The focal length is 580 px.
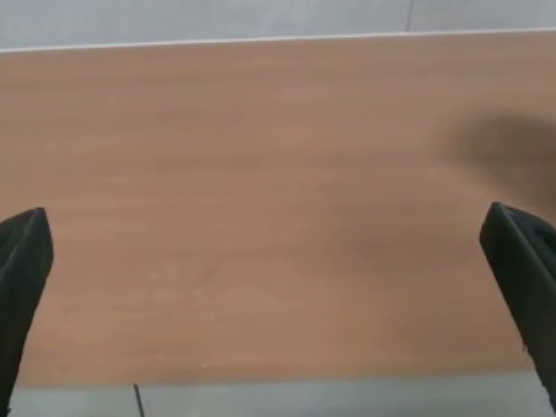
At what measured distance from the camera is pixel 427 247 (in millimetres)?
484

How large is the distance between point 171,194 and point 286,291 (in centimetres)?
16.5

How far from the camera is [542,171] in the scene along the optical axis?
58.6 centimetres

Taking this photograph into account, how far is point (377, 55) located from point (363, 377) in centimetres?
55.1

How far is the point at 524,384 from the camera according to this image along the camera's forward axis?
42.3 centimetres

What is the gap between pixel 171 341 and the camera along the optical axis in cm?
38.8

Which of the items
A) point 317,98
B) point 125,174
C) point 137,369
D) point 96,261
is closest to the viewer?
point 137,369

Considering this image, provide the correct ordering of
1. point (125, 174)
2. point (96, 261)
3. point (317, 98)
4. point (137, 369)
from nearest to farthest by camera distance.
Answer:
point (137, 369)
point (96, 261)
point (125, 174)
point (317, 98)

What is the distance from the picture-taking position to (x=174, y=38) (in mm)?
841

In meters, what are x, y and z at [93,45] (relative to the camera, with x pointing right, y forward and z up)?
(-0.270, 0.832, 0.237)

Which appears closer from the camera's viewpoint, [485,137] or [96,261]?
[96,261]

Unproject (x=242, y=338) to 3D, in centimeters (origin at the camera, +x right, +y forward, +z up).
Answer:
(-2.5, 39.4, -9.0)

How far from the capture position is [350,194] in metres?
0.543

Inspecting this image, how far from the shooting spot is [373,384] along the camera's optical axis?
384mm

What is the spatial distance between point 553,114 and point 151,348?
1.770 feet

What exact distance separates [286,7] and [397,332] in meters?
0.571

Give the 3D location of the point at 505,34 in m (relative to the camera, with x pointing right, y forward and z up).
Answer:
(0.330, 0.891, 0.253)

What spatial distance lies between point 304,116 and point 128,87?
22.9cm

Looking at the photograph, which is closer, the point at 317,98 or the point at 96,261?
the point at 96,261

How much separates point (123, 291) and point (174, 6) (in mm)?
518

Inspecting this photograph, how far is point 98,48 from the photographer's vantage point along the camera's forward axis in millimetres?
831

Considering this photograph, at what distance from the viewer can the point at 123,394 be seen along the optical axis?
1.261 ft

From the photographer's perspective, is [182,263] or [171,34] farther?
[171,34]
